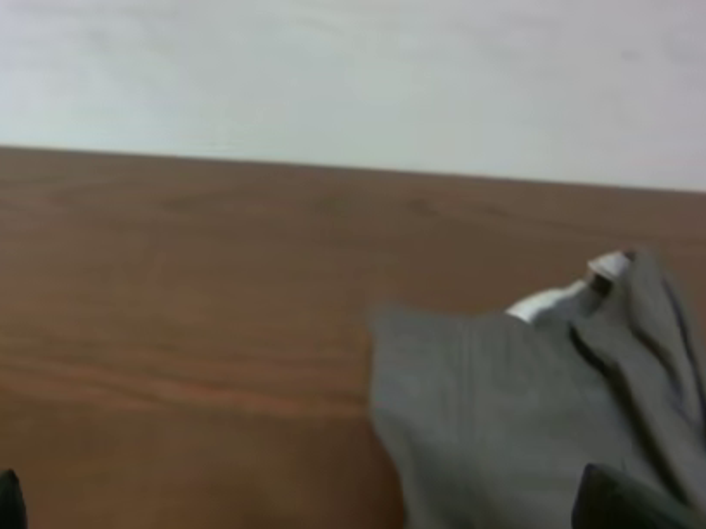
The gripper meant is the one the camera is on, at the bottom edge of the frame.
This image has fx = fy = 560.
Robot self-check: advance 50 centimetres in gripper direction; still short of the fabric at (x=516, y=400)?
no
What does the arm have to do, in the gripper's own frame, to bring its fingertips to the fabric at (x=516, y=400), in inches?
right by 5.3 inches / down by 4.9 inches / forward by 8.7 inches
